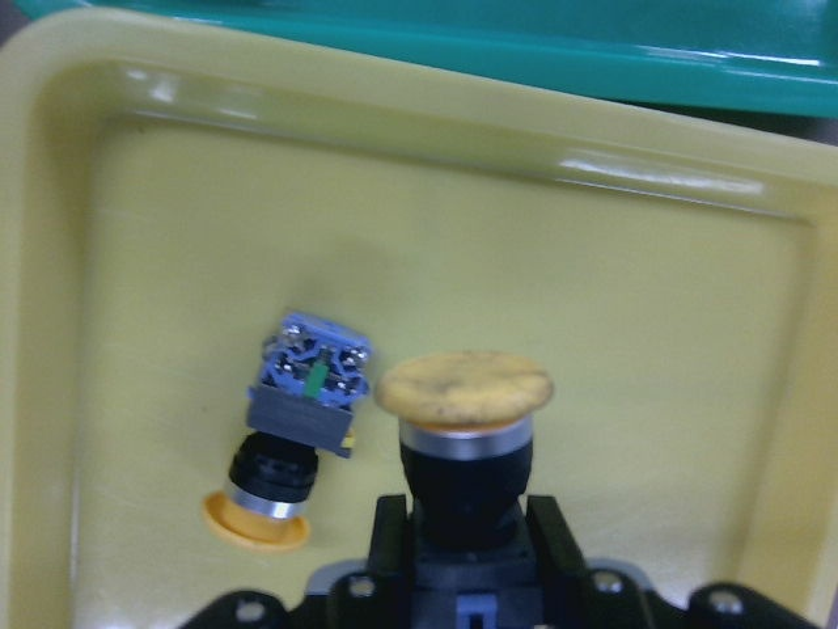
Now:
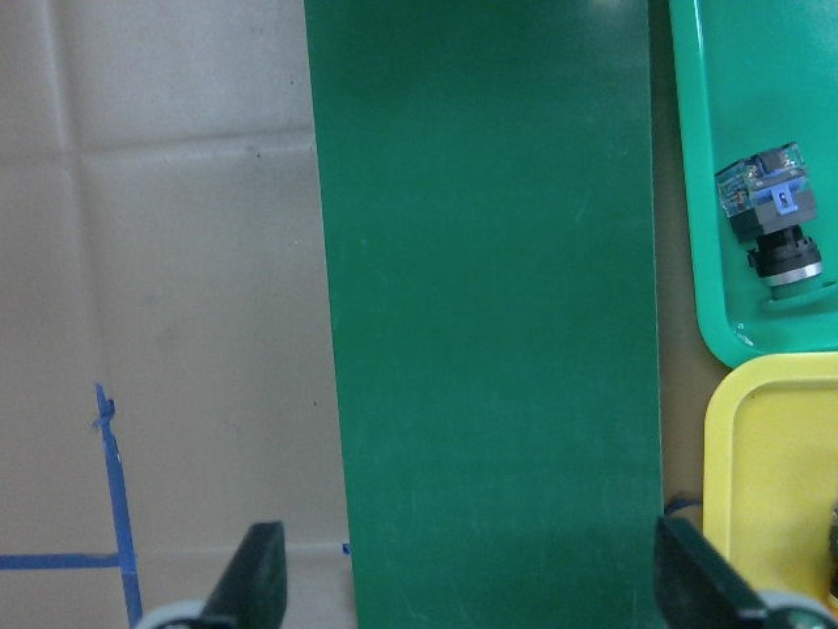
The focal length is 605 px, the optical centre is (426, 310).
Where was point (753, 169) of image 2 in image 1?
out of view
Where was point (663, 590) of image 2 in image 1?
on the gripper
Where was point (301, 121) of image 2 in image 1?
out of view
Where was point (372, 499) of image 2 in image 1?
out of view
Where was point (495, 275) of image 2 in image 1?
out of view
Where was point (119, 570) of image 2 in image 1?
out of view
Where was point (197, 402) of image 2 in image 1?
out of view
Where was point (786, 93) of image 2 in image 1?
out of view
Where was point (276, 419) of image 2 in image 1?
out of view
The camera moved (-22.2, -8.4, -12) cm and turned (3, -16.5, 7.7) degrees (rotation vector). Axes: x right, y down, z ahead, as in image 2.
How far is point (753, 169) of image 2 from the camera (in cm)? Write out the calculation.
Match in image 1: out of view, so can't triangulate
Depth ≈ 30.2 cm
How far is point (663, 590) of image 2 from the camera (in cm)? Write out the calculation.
Match in image 1: it moves with the camera, so can't triangulate
Depth ≈ 14.1 cm
